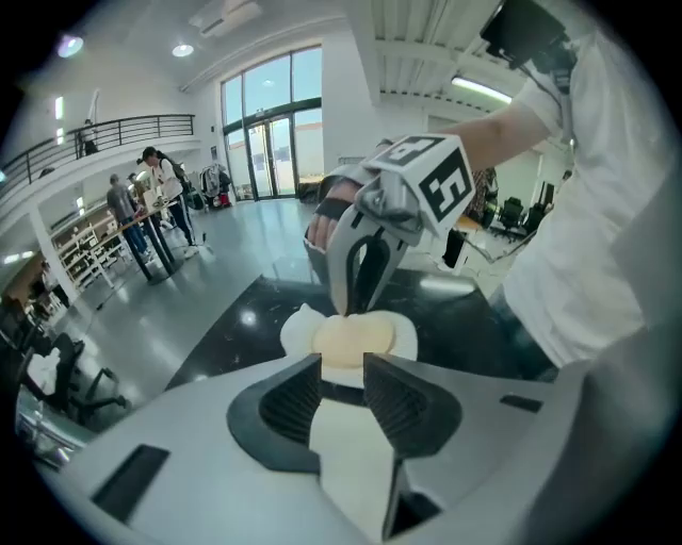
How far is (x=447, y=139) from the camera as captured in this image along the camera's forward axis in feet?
0.318

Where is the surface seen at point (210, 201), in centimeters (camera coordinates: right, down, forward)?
(-436.6, -234.4, 409.8)

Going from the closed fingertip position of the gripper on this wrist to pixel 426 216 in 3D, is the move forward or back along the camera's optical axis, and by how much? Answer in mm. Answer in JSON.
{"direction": "forward", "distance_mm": 22}

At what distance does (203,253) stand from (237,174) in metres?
3.702

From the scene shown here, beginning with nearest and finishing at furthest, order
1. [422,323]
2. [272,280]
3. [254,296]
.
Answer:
[422,323] → [254,296] → [272,280]

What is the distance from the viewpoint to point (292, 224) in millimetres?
2887

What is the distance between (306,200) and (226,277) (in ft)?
10.289

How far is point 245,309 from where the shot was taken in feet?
0.894

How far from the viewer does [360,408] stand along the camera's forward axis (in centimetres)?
15.2

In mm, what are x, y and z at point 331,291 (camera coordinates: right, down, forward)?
(-11, 18, 156)

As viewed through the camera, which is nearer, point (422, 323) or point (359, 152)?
point (422, 323)

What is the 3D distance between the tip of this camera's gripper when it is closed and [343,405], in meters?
0.112

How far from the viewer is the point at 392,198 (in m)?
0.115

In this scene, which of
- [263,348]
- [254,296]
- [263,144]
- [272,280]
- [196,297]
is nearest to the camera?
[263,348]

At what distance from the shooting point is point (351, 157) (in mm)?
3077

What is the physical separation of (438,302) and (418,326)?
0.260 feet

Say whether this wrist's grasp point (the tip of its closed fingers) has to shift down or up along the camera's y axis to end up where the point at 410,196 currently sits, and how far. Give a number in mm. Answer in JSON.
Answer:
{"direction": "up", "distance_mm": 114}

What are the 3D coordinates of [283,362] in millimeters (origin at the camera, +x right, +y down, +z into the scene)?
(-35, 53, 84)

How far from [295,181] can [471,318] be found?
15.789 feet

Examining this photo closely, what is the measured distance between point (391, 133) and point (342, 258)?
391.3 cm

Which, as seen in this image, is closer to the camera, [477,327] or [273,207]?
[477,327]

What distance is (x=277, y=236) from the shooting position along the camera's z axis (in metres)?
2.485

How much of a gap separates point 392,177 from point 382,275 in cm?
10.4

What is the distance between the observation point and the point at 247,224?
9.887 ft

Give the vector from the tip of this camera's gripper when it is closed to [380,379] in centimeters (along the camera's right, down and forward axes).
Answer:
(1.3, 0.6, -3.1)

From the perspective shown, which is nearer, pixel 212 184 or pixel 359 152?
pixel 359 152

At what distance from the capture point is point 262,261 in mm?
1945
